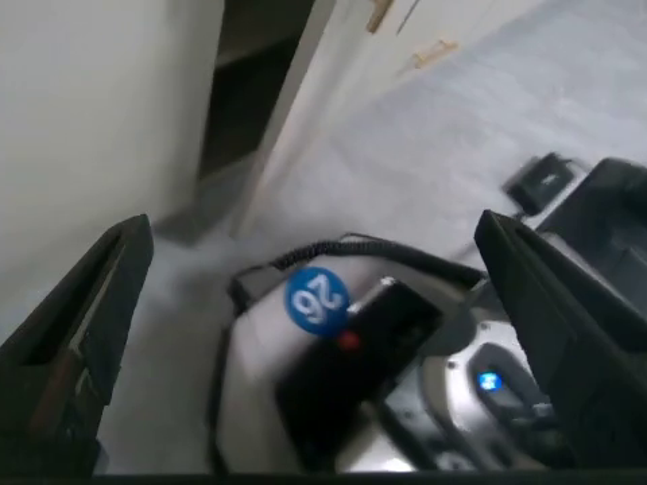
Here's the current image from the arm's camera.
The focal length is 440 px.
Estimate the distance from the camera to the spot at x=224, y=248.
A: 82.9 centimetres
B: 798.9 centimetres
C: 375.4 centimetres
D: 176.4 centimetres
A: 82.9 centimetres
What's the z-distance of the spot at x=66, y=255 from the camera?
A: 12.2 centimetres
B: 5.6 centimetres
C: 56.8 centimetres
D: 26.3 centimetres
C: 56.8 centimetres
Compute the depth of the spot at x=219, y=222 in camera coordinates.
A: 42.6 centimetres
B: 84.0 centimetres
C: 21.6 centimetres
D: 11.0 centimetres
B: 84.0 centimetres
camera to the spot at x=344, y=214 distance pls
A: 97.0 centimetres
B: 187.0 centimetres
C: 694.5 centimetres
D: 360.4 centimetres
A: 97.0 centimetres
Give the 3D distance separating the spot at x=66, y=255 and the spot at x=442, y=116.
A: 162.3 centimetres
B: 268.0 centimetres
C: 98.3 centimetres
C: 98.3 centimetres
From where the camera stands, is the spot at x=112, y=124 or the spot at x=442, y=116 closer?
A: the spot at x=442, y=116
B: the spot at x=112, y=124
B: the spot at x=112, y=124
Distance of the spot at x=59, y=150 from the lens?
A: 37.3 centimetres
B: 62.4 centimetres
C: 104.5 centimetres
A: 37.3 centimetres
